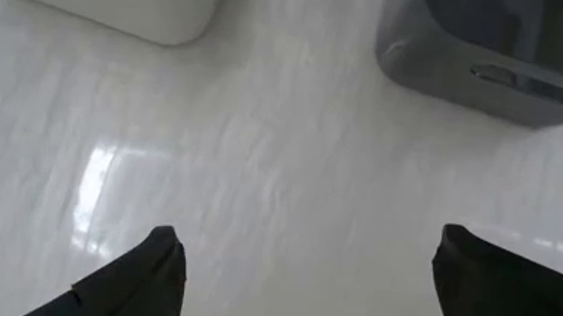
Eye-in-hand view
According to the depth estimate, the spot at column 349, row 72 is 28.3cm from the camera.
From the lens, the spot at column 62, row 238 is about 24.5cm away.
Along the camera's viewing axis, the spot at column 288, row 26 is 28.2cm out.
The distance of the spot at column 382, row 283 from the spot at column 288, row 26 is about 15.5cm.
